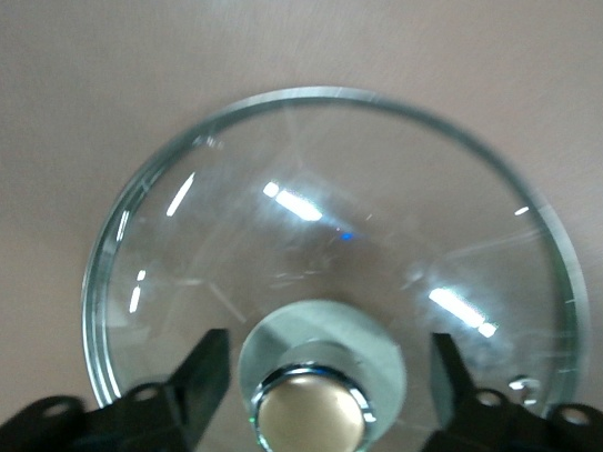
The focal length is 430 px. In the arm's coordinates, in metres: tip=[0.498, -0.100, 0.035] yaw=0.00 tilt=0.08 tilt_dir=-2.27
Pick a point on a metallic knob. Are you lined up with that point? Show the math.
Metallic knob: at (310, 417)
Going straight down, the gripper lands at: (329, 362)
Gap right in the image ~ -0.006 m
Gap up in the image ~ -0.012 m
Image right, in the arm's axes = (cos(yaw), sin(yaw)) = (cos(0.00), sin(0.00)) = (1.000, 0.000)
Image up, in the arm's axes = (-sin(yaw), cos(yaw)) = (0.000, 1.000)
Move = gap right * image right + gap up * image up = -0.006 * (1.000, 0.000) + (-0.012) * (0.000, 1.000) = (-0.006, -0.012) m
Goal = tip + move = (0.498, -0.100) + (-0.006, -0.012) = (0.492, -0.112) m
Distance to move = sqrt((-0.006)**2 + (-0.012)**2) = 0.013 m
Lined up (within 0.02 m)? 0.013 < 0.02, so yes
